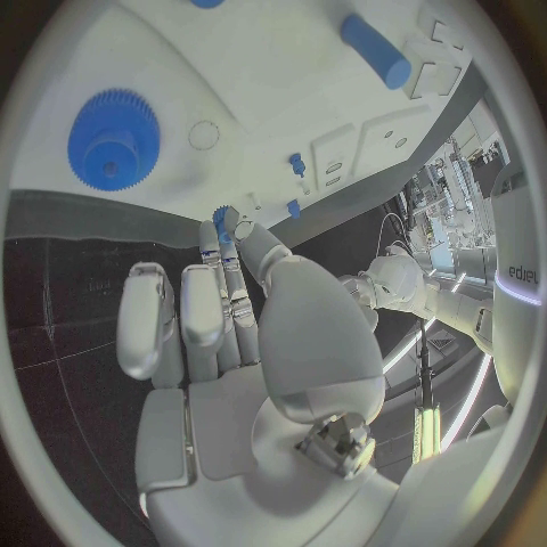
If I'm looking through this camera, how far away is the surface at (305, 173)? 7.5 inches
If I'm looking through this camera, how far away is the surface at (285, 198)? 9.6 inches
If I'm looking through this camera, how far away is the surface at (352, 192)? 12.5 inches
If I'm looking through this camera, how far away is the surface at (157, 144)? 2.6 inches
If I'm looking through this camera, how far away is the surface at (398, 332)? 43.4 inches
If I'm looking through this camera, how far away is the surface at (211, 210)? 7.6 inches
